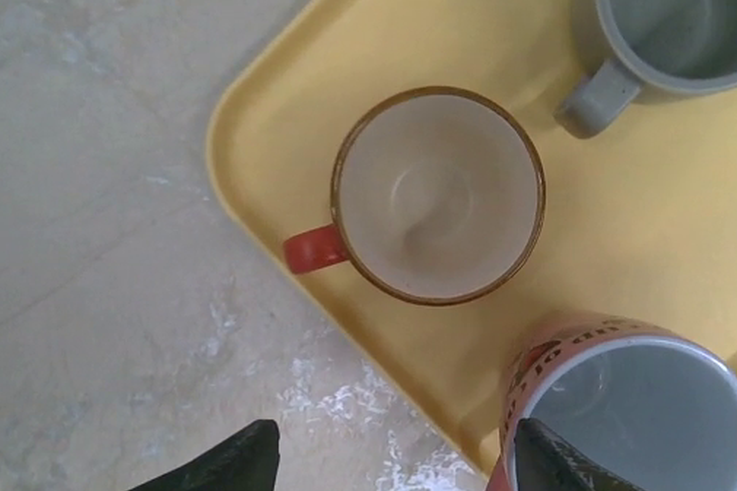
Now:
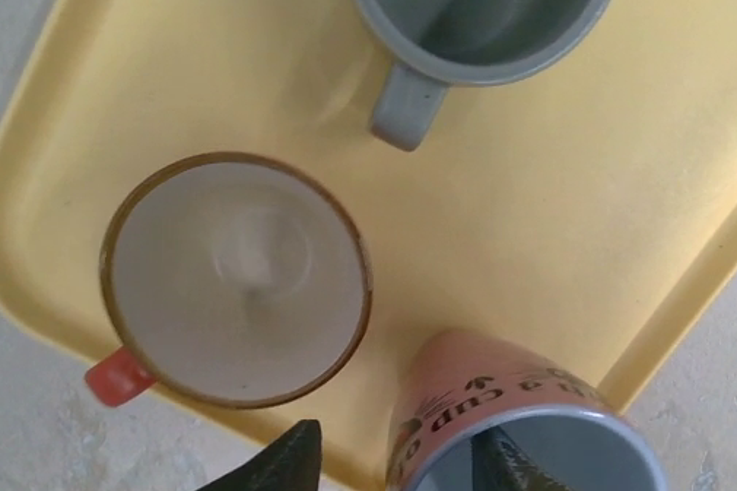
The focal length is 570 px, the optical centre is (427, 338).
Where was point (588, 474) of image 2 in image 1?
[676, 440]
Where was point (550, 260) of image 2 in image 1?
[663, 275]
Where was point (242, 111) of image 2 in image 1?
[450, 84]
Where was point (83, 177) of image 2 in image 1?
[309, 102]
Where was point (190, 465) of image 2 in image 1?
[303, 371]
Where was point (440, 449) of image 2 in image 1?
[581, 353]
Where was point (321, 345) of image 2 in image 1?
[483, 267]
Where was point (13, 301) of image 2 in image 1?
[223, 184]
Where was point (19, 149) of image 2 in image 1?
[272, 67]
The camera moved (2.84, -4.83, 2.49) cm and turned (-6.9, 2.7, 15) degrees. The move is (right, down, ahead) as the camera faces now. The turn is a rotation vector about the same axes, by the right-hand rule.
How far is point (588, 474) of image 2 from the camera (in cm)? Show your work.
Same point in image 1: (676, 440)
Lens distortion: small
Corrected for the turn = (676, 440) rotated by (6.9, -2.7, -15) degrees = (652, 307)
Parallax in y = 307 - 474 = -167 px
Pixels from centre = 307 - 338 = -31 px
Depth = (focal length × move down - pixels from centre × move ahead) / parallax = (570 × (-4.83) - (-31) × 2.49) / (-167) = (-2753.1 - (-77.19)) / (-167) = -2675.91 / (-167) = 16.0 cm
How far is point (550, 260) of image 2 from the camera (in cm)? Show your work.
Same point in image 1: (663, 275)
Lens distortion: small
Corrected for the turn = (663, 275) rotated by (6.9, -2.7, -15) degrees = (605, 150)
Parallax in y = 150 - 260 = -110 px
Pixels from centre = 150 - 338 = -188 px
Depth = (focal length × move down - pixels from centre × move ahead) / parallax = (570 × (-4.83) - (-188) × 2.49) / (-110) = (-2753.1 - (-468.12)) / (-110) = -2284.98 / (-110) = 20.8 cm
